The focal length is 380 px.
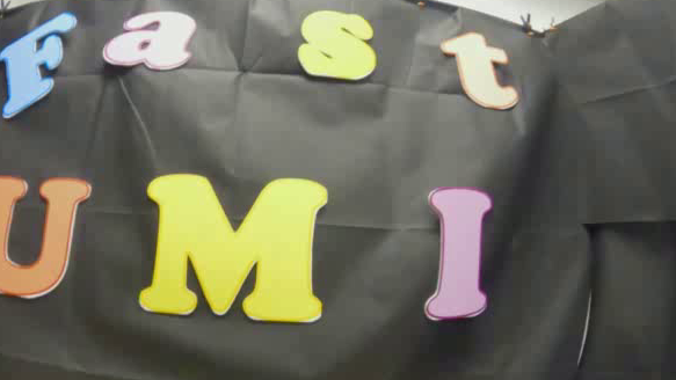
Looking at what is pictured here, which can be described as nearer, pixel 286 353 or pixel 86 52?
pixel 286 353

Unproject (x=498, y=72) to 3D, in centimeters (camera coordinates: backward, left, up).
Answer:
(-100.4, -49.7, 41.1)

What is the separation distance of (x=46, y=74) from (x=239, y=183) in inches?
23.42

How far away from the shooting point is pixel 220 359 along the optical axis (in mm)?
596

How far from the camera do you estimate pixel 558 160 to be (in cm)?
91.0

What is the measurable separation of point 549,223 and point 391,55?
2.064 feet

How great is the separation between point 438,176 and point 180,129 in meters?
0.572

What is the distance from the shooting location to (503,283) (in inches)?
30.41

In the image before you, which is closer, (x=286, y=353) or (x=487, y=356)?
(x=286, y=353)

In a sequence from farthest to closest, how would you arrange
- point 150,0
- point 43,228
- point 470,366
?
1. point 150,0
2. point 470,366
3. point 43,228

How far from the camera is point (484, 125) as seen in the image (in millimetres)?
908

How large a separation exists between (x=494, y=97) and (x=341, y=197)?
0.581 m

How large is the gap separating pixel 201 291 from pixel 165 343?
136mm

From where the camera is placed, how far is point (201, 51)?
0.817 meters

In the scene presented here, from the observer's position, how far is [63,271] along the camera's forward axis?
1.857 feet

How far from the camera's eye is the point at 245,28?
870 millimetres

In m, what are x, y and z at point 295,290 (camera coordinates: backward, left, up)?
(-0.671, 0.077, -0.212)

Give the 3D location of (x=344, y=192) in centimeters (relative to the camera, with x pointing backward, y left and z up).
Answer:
(-76.0, -1.5, -0.6)

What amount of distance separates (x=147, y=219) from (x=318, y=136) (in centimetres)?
40.6

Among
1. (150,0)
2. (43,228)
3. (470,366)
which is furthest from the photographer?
(150,0)

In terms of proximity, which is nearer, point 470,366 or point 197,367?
point 197,367

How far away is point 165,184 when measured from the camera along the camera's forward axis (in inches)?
26.77

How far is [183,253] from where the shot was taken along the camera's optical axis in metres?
0.645
